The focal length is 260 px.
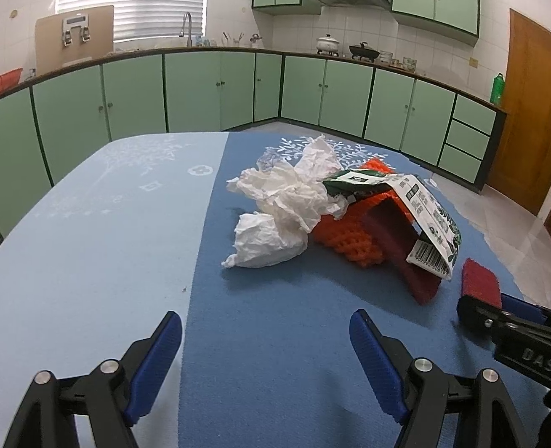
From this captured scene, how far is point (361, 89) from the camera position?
194.6cm

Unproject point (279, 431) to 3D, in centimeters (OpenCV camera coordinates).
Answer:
(0.3, 10.0, 9.6)

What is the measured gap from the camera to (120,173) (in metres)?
0.307

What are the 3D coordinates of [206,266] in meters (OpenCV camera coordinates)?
(-0.051, 0.031, 0.184)

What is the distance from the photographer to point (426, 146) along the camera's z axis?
6.012 feet

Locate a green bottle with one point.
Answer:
(497, 88)

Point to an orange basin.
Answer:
[3,79]

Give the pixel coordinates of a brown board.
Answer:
(74, 43)

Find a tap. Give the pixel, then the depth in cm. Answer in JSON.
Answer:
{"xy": [189, 37], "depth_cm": 169.1}

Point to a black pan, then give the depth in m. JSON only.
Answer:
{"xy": [363, 49], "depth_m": 1.867}

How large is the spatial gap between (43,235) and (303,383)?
0.934 ft

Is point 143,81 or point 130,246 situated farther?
point 143,81

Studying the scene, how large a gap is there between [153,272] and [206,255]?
4.4cm

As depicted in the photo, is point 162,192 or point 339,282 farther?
point 162,192

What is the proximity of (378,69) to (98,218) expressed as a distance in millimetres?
2276

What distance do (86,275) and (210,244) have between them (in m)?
0.109

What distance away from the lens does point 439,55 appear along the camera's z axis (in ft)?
5.554

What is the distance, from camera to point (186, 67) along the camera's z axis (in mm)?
1460

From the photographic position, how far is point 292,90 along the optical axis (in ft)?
7.653

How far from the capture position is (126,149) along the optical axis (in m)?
0.383

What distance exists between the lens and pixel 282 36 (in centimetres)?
251.9

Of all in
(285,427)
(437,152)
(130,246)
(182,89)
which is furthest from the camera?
(437,152)

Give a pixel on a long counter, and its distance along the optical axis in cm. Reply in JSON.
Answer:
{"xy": [224, 50], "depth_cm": 162.5}
